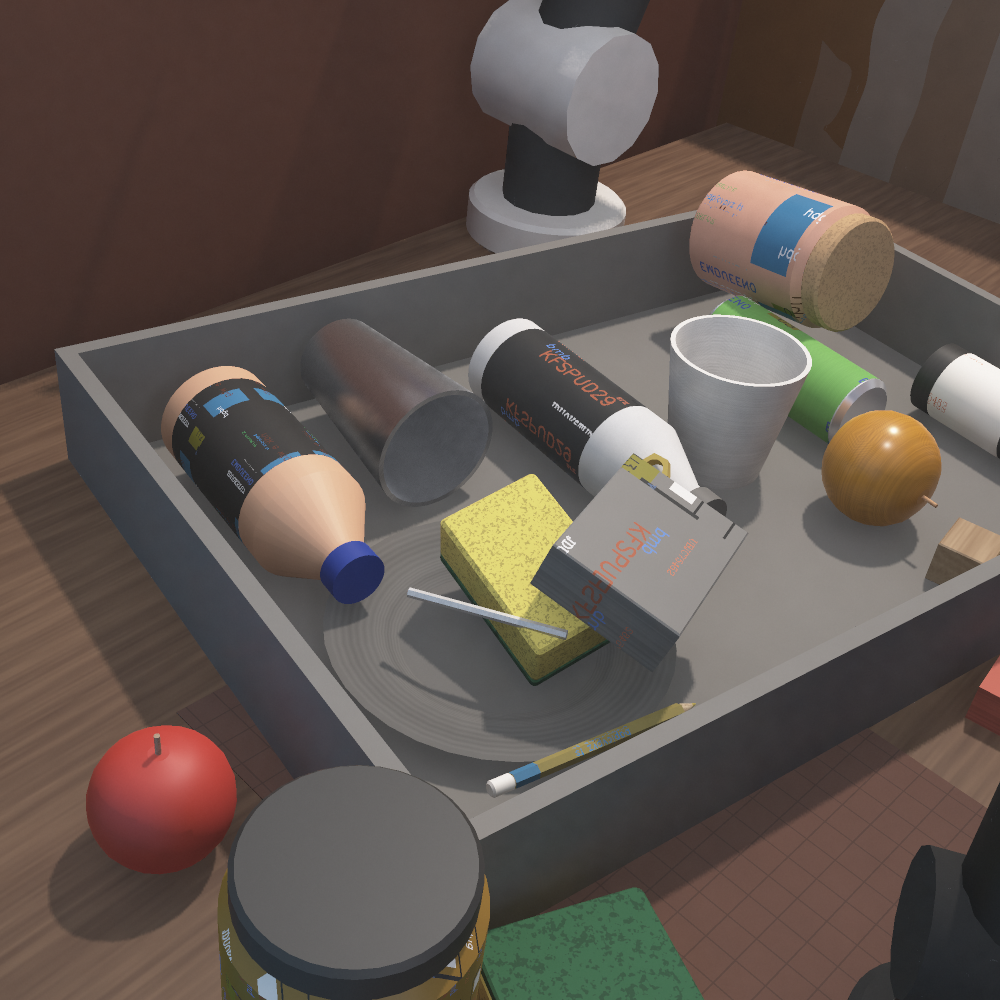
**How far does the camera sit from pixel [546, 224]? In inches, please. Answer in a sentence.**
It's about 39.2 inches away.

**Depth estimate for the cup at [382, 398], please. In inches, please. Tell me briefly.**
27.5 inches from the camera.

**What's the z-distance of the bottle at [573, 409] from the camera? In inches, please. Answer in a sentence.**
It's 29.0 inches away.

